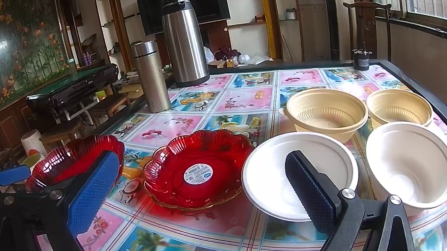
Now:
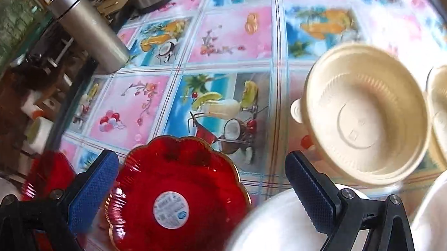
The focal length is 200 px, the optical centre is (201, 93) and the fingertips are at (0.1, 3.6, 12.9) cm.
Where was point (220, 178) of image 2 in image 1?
[237, 155]
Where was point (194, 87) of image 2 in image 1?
[220, 120]
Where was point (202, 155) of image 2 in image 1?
[226, 140]
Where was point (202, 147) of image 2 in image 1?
[228, 134]
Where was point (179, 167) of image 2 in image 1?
[208, 153]
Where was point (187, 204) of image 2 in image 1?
[212, 169]
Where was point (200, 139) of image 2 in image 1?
[227, 131]
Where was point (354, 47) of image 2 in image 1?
[317, 90]
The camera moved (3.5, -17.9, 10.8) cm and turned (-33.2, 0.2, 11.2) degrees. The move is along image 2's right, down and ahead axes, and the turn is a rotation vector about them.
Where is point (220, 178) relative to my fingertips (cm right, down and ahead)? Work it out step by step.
In image 1: (237, 155)
Lens distortion: small
Without the rotation = (237, 155) rotated by (33.2, -0.2, -11.2) degrees = (236, 28)
Disparity in y = 28 - 178 = -150 px
Pixels from centre = 28 - 93 = -65 px
Depth = (focal length * move down - pixels from centre * move ahead) / disparity = (200 * (-17.9) - (-65) * 10.8) / (-150) = (-3580 - (-702)) / (-150) = -2878 / (-150) = 19.2 cm
Right of the camera ≈ 1.9 cm
Down from the camera ≈ 8.8 cm
From the fingertips = (right, down, depth) - fingertips = (1.9, 8.8, 19.2) - (0.1, 3.6, 12.9) = (1.8, 5.2, 6.3) cm
Between the fingers? no
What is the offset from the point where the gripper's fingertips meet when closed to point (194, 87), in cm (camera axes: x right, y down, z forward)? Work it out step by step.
In image 1: (220, 120)
Lens distortion: small
Without the rotation = (220, 120) rotated by (33.2, -0.2, -11.2) degrees = (214, -6)
Disparity in y = -6 - 87 = -93 px
Pixels from centre = -6 - 93 = -99 px
Depth = (focal length * move down - pixels from centre * move ahead) / disparity = (200 * (-17.9) - (-99) * 10.8) / (-93) = (-3580 - (-1069.2)) / (-93) = -2510.8 / (-93) = 27.0 cm
Right of the camera = (x - centre x) * depth / focal length = (194 - 201) * 27.0 / 200 = -0.9 cm
Down from the camera = (y - centre y) * depth / focal length = (87 - 93) * 27.0 / 200 = -0.8 cm
From the fingertips = (right, down, depth) - fingertips = (-0.9, -0.8, 27.0) - (0.1, 3.6, 12.9) = (-1.0, -4.4, 14.1) cm
Between the fingers? no
